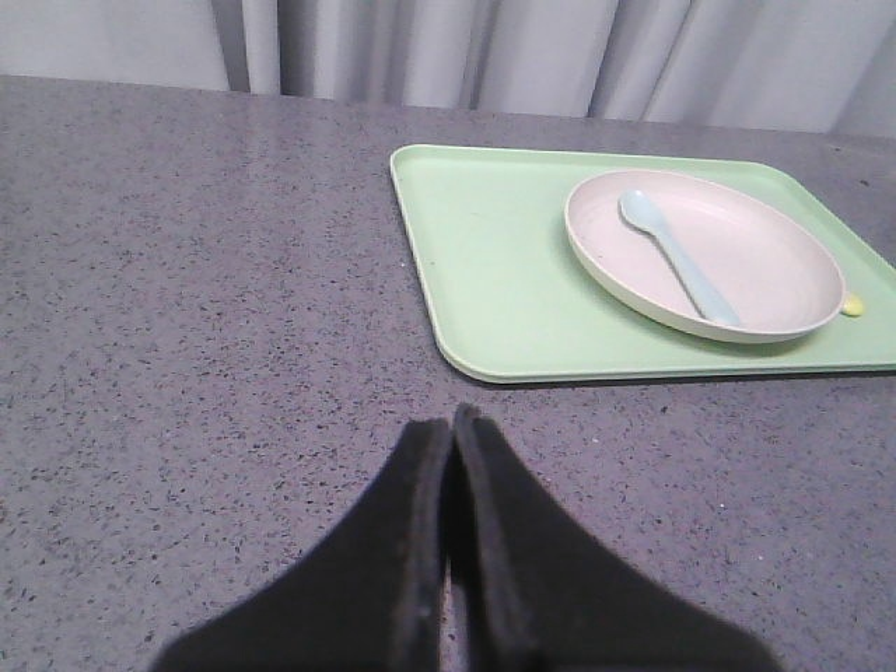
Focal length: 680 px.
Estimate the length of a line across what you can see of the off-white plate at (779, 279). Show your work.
True size ≈ 19.1 cm
Edge pixels: (566, 212), (842, 304)
Size in the image = √((842 - 566)² + (304 - 212)²) = 291 px
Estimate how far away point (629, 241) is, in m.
0.516
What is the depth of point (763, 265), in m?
0.518
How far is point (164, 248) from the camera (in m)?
0.432
